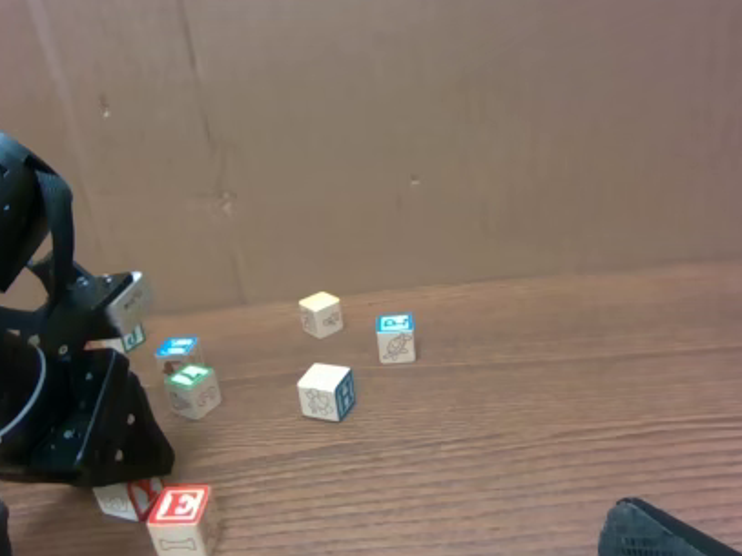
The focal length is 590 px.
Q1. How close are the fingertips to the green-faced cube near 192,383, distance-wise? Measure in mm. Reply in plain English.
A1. The distance from the fingertips to the green-faced cube near 192,383 is 373 mm.

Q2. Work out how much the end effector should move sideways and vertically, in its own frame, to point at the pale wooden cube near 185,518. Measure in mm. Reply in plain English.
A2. The in-plane displacement from the gripper axis to the pale wooden cube near 185,518 amounts to 75 mm left and 169 mm down.

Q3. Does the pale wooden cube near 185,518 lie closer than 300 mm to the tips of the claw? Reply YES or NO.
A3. YES

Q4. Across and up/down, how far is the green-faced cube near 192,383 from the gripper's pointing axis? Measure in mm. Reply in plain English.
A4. In the tool frame, pointing the fingers straight at the green-faced cube near 192,383 calls for a shift of 100 mm left and 169 mm down.

